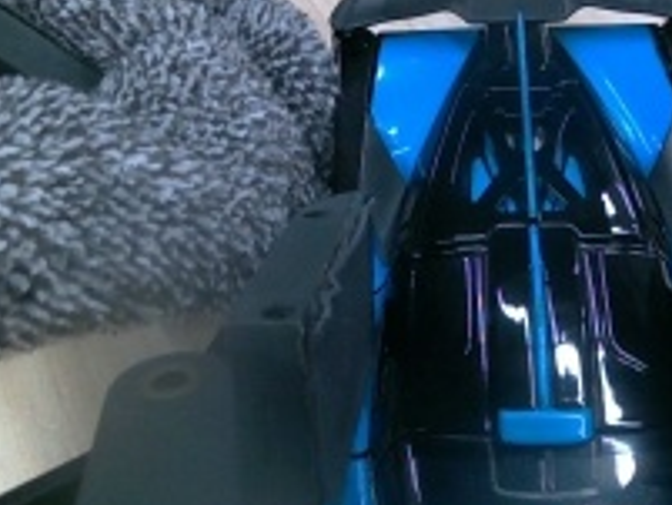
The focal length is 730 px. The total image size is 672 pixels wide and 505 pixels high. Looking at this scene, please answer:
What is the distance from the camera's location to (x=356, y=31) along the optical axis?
12.3cm

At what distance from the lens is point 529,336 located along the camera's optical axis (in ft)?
0.281

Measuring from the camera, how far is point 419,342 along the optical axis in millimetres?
92

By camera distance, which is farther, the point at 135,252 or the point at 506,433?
the point at 135,252

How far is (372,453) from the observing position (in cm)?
8.9

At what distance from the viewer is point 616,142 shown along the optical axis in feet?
0.322

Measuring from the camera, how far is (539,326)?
0.086 m

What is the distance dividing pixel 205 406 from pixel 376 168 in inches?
2.11

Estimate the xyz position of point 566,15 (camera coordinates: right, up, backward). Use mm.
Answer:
(38, 40, -114)

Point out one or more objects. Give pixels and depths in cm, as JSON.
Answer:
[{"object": "blue-black toy car", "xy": [529, 359], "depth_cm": 8.4}]

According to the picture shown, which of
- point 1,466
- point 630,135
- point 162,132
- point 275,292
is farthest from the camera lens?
point 1,466

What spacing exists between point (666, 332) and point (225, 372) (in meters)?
0.052

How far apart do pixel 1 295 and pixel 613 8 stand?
0.102 m

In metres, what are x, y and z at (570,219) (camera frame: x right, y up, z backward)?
(0.031, 0.004, -0.092)

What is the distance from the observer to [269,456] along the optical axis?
0.071m

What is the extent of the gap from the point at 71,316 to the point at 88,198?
0.017 meters

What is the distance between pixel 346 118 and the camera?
0.376ft

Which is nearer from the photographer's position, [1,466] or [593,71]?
[593,71]
